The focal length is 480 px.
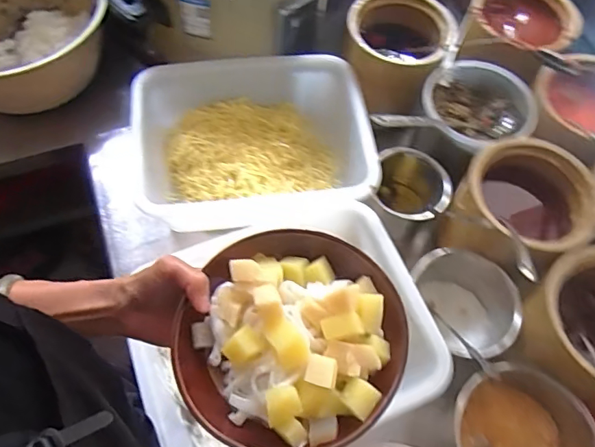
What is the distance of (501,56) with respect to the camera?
718mm

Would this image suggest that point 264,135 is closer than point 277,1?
No

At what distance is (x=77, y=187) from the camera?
1.055m

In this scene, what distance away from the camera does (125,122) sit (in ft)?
2.905

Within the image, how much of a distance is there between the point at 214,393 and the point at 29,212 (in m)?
0.821

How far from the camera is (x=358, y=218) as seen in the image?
0.634 m

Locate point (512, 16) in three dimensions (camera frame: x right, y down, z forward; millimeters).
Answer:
(362, -349, 811)

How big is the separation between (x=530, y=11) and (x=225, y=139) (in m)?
0.556

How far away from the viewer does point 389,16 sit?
80.1cm

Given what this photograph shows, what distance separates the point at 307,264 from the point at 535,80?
0.503 meters

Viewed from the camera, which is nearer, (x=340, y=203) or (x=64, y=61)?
(x=340, y=203)

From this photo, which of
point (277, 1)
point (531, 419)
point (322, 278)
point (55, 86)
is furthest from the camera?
point (55, 86)

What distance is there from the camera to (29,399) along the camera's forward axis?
10.21 inches

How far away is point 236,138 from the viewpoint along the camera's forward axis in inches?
30.28

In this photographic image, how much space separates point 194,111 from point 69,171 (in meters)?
0.373

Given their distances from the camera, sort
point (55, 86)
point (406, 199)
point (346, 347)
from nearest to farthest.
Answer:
point (346, 347) → point (406, 199) → point (55, 86)

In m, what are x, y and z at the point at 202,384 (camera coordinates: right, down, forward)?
(-0.075, 0.128, 0.383)

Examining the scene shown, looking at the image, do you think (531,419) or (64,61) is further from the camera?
(64,61)

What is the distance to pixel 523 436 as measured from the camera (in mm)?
596

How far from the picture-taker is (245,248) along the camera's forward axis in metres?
0.435

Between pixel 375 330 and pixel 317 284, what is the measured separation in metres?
0.063

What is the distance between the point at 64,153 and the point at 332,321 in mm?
784

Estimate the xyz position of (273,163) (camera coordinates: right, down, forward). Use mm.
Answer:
(-38, -96, 770)
